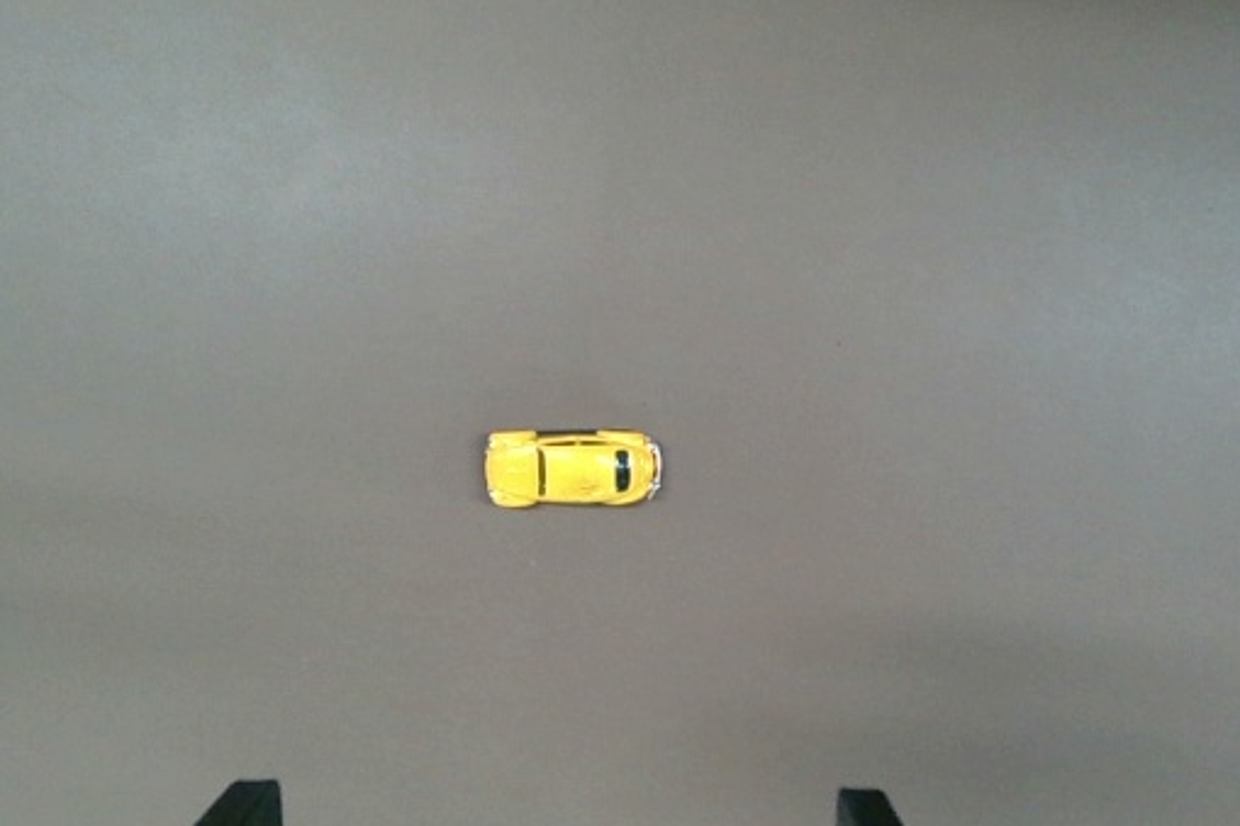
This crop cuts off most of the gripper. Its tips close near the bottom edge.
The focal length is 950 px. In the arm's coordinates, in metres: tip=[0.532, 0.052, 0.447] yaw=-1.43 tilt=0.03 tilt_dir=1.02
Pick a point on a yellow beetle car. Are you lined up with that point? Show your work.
Yellow beetle car: pixel (610, 466)
Spot straight below the gripper: (619, 494)
Gap right in the image ~ -0.006 m
Gap up in the image ~ 0.018 m
Image right, in the arm's axes = (cos(yaw), sin(yaw)) = (cos(-1.43), sin(-1.43)) = (0.140, -0.990)
Image up, in the arm's axes = (-sin(yaw), cos(yaw)) = (0.990, 0.140)
Move = gap right * image right + gap up * image up = -0.006 * (0.140, -0.990) + 0.018 * (0.990, 0.140) = (0.017, 0.008) m
New position = tip + move = (0.532, 0.052) + (0.017, 0.008) = (0.549, 0.060) m
Distance to move = sqrt(0.017**2 + 0.008**2) = 0.019 m
Lined up (within 0.02 m)? 0.019 < 0.02, so yes
